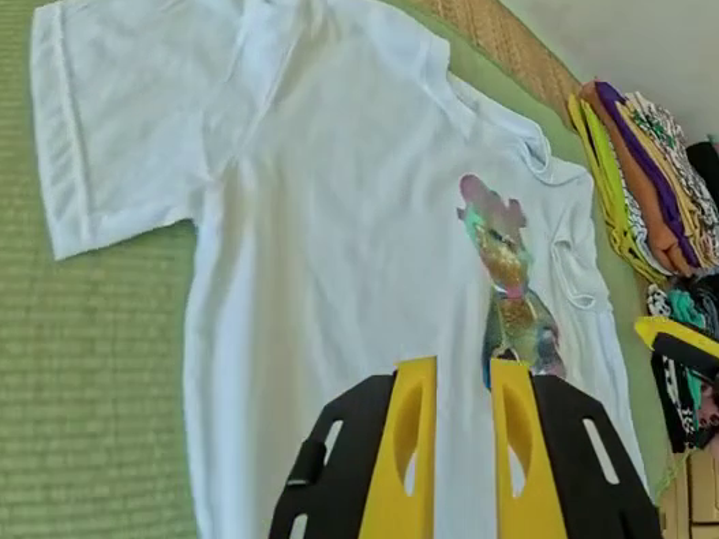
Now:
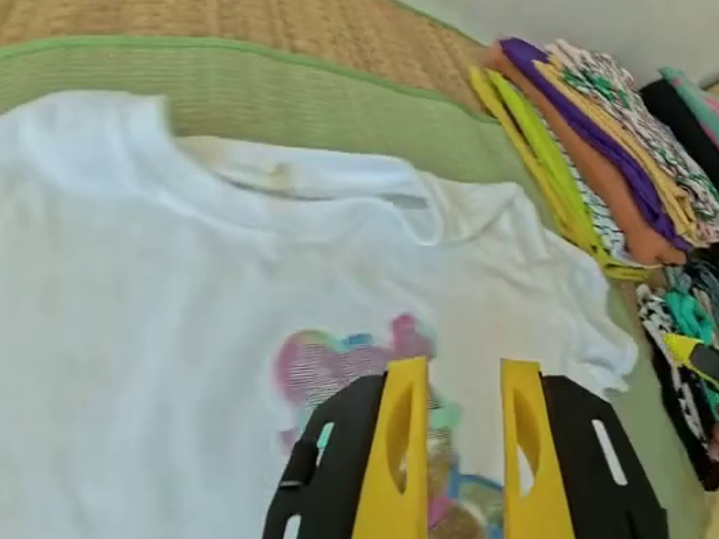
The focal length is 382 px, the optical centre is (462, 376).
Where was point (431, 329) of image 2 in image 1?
[527, 214]
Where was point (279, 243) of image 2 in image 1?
[472, 135]
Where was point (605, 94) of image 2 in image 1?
[657, 134]
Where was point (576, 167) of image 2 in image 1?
[625, 178]
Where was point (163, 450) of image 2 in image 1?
[416, 180]
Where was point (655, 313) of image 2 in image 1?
[659, 302]
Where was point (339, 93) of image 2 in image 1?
[498, 78]
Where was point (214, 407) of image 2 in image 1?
[441, 180]
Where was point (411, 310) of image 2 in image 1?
[520, 200]
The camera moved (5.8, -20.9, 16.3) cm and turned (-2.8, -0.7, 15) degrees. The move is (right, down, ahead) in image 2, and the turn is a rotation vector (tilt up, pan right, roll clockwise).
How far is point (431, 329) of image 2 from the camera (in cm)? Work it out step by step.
In image 1: (527, 214)
Lens distortion: too large to triangulate
Depth by eye ≈ 28.7 cm
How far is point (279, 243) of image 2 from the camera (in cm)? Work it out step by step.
In image 1: (472, 135)
Lens distortion: too large to triangulate
Depth by eye ≈ 21.9 cm
